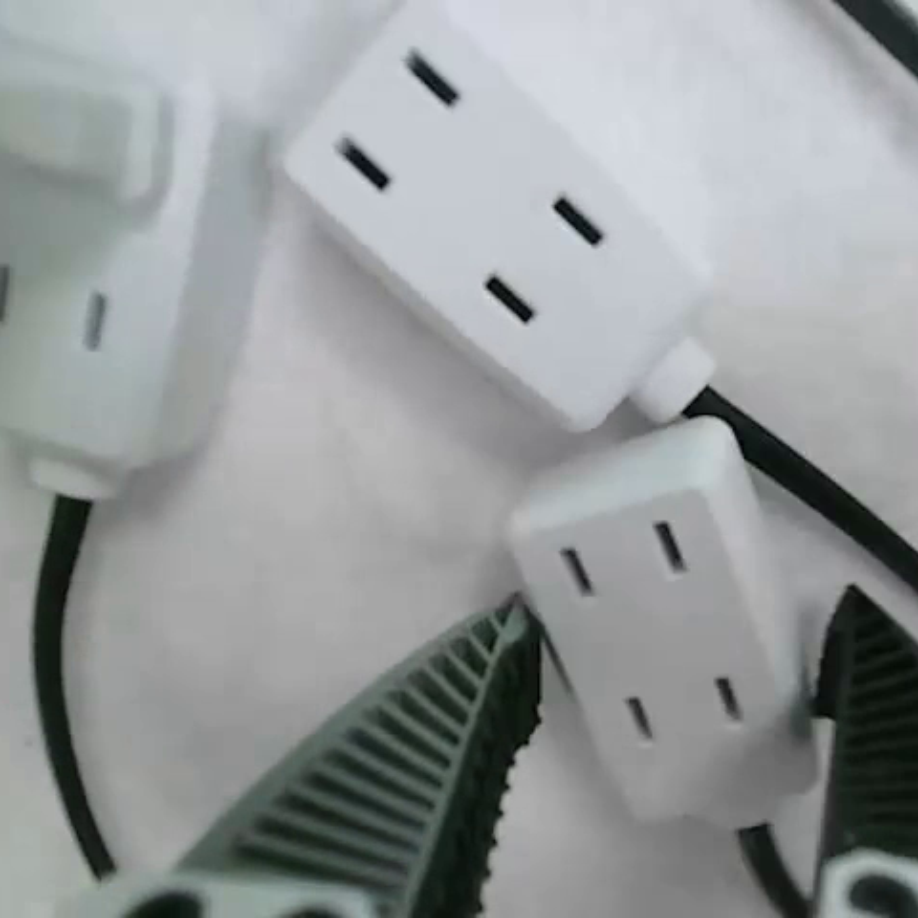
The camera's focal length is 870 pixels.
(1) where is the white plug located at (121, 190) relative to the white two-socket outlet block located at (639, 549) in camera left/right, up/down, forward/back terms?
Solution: 0.056 metres left; 0.039 metres up; 0.005 metres back
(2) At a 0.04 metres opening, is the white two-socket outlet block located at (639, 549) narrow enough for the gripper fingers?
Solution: yep
